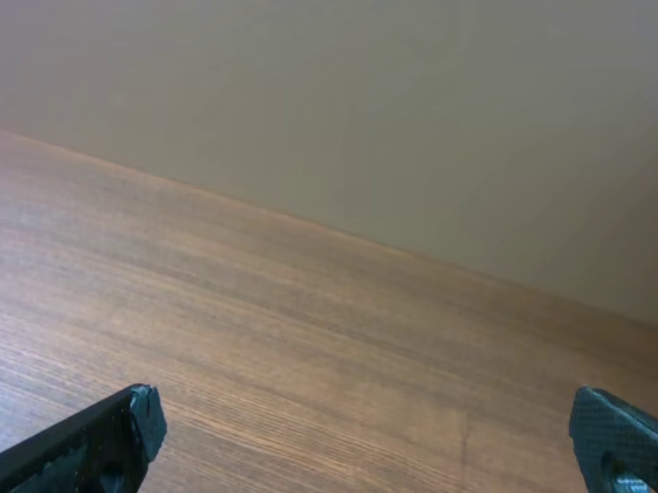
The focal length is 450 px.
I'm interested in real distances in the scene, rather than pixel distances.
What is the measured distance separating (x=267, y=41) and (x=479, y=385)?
453mm

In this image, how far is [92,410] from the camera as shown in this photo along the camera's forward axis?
0.08 meters

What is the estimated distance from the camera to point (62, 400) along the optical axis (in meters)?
0.30

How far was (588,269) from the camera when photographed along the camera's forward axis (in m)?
0.56

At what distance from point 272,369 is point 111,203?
336 millimetres

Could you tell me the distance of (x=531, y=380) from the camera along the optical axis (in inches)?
16.45

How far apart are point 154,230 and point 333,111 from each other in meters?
0.26

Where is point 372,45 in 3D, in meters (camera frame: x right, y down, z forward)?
(0.051, -0.233, 0.511)

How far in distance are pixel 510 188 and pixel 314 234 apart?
0.858 feet

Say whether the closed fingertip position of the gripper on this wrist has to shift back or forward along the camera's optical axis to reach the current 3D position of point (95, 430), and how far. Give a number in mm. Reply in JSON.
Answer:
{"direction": "back", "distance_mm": 18}

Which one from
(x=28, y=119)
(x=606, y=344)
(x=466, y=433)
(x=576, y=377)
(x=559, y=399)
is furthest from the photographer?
(x=28, y=119)

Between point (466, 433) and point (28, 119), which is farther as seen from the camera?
point (28, 119)

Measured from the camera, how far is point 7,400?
299 mm

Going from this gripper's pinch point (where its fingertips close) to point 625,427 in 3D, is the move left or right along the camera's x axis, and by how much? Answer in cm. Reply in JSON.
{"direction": "right", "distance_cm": 4.4}

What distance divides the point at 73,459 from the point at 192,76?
591 millimetres

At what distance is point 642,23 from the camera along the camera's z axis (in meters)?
0.43

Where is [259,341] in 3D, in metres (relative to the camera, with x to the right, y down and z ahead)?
(-0.060, 0.083, 0.396)

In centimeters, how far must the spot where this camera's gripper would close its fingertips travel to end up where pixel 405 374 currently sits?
31.4

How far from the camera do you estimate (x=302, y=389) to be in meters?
0.35

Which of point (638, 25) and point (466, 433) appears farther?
point (638, 25)

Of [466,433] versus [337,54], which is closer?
[466,433]

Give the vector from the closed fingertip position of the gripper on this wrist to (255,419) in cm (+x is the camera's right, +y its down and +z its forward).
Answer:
(-5.9, 8.8, 22.5)

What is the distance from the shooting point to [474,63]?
0.49 m

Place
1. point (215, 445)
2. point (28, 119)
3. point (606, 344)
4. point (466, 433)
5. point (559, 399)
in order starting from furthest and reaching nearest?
1. point (28, 119)
2. point (606, 344)
3. point (559, 399)
4. point (466, 433)
5. point (215, 445)

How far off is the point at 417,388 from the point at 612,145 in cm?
36.2

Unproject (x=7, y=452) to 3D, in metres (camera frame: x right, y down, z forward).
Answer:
(-0.045, 0.029, 0.066)

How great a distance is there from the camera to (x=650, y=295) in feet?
1.80
